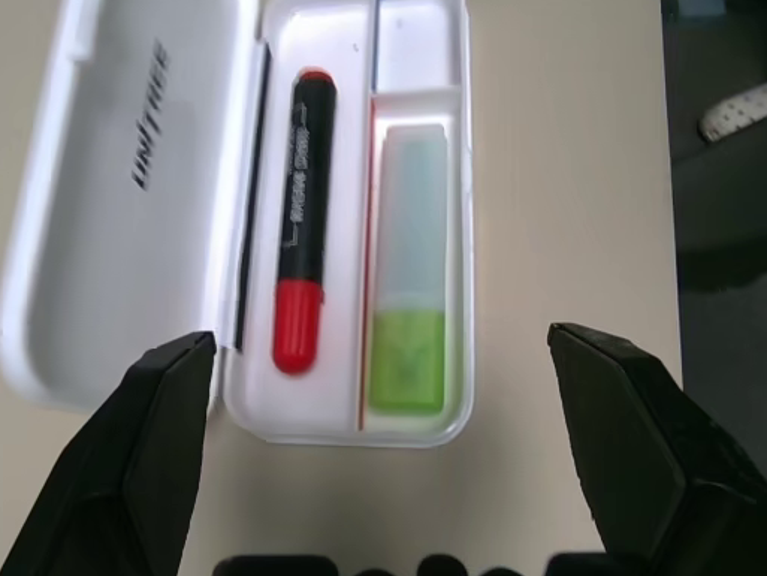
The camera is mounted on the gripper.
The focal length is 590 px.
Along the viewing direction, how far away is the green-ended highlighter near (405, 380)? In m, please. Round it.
0.21 meters
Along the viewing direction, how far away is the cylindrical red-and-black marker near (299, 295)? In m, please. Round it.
0.21 meters
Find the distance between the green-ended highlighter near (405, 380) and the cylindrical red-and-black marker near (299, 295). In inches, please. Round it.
2 inches
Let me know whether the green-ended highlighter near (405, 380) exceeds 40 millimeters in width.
no
